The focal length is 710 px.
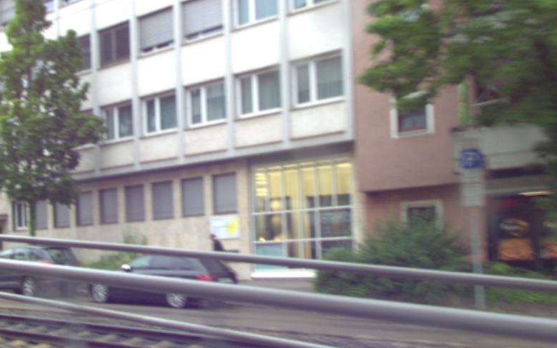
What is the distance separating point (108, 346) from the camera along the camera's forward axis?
1161 cm

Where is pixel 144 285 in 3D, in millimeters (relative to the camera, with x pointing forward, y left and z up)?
(18220, 3549, -2845)

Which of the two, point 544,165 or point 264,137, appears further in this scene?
point 264,137

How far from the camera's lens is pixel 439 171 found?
2107 centimetres

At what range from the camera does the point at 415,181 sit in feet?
70.3

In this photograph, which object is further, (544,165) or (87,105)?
(87,105)

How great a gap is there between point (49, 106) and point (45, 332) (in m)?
15.5

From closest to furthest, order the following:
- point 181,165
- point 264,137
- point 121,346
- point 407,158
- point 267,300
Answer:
point 121,346 → point 267,300 → point 407,158 → point 264,137 → point 181,165

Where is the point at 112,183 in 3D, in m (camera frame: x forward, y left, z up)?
(28.69, 6.87, -0.37)

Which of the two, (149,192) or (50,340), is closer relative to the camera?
(50,340)

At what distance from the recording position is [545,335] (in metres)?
13.8

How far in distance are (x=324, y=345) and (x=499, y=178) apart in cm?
715

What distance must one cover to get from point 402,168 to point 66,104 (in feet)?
41.0

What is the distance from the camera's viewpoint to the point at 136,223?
28.1m

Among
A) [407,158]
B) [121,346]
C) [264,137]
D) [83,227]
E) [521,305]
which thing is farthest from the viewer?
[83,227]

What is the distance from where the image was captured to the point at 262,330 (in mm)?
13968

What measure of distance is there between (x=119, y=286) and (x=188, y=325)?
478 cm

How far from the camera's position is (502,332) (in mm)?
14163

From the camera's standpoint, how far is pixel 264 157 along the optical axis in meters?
24.2

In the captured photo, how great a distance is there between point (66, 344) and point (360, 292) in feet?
28.8

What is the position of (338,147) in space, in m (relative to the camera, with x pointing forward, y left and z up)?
(23.15, -1.79, 0.77)

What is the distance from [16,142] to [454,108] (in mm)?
14351

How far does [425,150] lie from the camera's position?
2132cm
